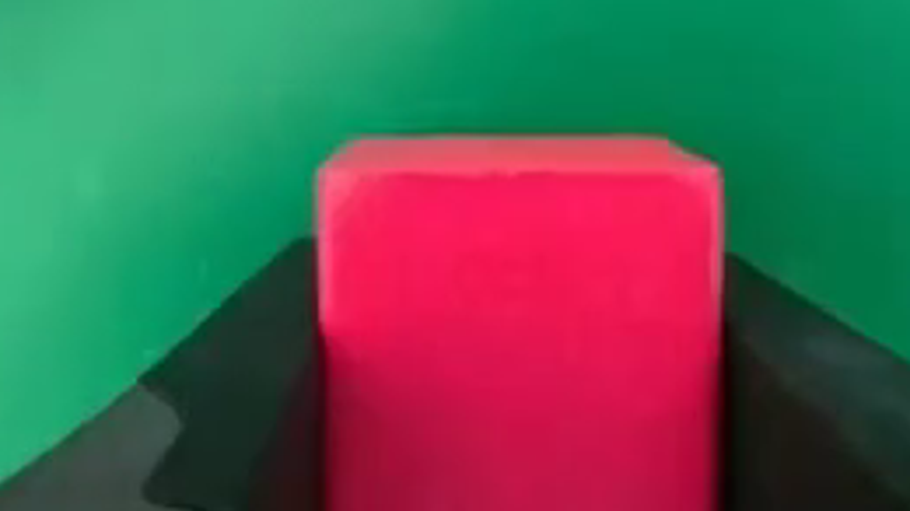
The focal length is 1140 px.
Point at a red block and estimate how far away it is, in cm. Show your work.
Position in the image: (516, 250)
Endpoints: (323, 355), (719, 355)
Span in pixels = 719 - 323 = 396 px
Real span ≈ 2.9 cm
Depth = focal length · real span / span in pixels = 1140 · 2.9 / 396 = 8.3 cm
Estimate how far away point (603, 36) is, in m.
0.11
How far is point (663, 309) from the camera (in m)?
0.08
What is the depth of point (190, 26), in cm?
11.3
